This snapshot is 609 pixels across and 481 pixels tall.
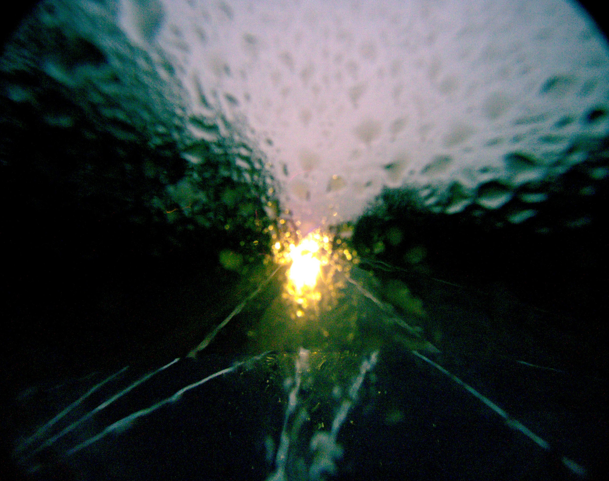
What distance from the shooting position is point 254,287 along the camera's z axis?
829 cm

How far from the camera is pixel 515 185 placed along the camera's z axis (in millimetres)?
25610

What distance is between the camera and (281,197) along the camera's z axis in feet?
143

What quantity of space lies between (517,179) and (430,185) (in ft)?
37.3

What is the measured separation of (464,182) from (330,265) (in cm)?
1897

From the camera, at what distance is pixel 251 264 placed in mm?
17847

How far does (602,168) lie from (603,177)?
1.51 metres

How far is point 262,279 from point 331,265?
5787 millimetres

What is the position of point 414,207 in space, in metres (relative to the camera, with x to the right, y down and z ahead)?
(14.07, -4.57, 27.68)

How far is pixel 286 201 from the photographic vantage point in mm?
43811

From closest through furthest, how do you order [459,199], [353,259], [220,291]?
[220,291] → [353,259] → [459,199]

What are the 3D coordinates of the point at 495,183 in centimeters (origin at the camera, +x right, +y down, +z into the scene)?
(2419, -758, 2727)

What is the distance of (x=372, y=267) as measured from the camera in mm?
12970

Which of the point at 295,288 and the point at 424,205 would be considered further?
the point at 424,205

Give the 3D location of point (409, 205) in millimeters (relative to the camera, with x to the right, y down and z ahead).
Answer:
(14201, -5139, 29267)

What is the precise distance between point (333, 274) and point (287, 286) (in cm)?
324

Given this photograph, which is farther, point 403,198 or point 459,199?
point 403,198

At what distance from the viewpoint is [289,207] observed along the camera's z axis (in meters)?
42.8

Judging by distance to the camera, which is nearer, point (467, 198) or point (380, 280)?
point (380, 280)

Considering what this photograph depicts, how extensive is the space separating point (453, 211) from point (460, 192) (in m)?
2.05

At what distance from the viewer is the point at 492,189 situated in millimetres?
26548

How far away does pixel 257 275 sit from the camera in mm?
11454

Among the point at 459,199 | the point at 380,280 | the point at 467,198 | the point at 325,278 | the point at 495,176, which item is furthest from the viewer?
the point at 495,176
